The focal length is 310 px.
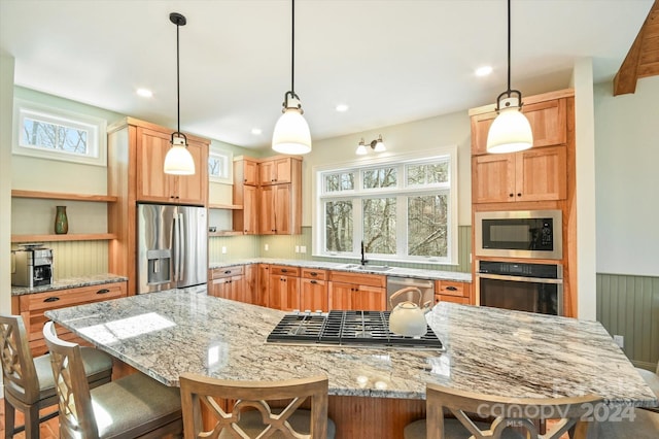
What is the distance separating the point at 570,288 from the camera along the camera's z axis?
271 centimetres

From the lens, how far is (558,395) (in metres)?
0.99

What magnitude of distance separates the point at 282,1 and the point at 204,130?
306cm

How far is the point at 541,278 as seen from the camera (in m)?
2.81

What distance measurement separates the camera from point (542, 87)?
3.14 metres

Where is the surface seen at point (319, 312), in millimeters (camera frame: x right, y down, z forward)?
(-59, 558, 1828)

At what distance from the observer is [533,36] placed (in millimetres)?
2303

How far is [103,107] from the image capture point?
364cm

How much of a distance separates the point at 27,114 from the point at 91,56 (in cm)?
134

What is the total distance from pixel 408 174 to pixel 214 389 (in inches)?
155

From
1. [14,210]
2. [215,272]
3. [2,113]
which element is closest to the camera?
[2,113]

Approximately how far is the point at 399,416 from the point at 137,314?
168 cm

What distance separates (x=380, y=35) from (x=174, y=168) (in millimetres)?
1812

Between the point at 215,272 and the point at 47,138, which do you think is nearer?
the point at 47,138

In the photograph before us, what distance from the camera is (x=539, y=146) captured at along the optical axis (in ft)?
9.35

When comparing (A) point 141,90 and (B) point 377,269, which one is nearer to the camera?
(A) point 141,90

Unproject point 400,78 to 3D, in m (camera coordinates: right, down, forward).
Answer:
(0.69, -1.37, 2.98)

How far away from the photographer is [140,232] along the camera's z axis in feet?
11.4

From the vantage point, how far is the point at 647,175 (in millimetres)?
2914

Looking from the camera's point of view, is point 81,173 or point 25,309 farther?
point 81,173

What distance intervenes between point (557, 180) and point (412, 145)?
5.98 feet

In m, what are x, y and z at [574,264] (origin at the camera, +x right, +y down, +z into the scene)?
(2.13, 0.39, 2.66)

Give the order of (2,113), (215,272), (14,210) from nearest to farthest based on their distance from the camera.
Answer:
(2,113), (14,210), (215,272)
